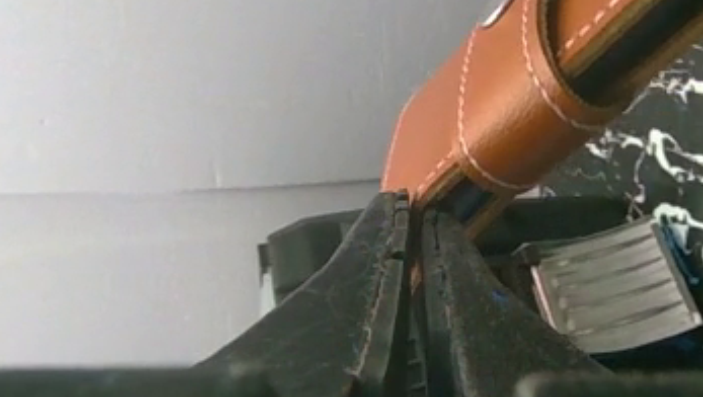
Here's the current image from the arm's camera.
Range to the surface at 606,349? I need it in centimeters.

Approximately 41.9cm

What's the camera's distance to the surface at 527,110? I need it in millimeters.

Approximately 119mm

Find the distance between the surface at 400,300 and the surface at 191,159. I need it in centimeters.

Approximately 51.3cm

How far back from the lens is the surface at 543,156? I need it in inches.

Approximately 4.9in

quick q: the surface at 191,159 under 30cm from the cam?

No

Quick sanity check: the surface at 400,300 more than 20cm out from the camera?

No

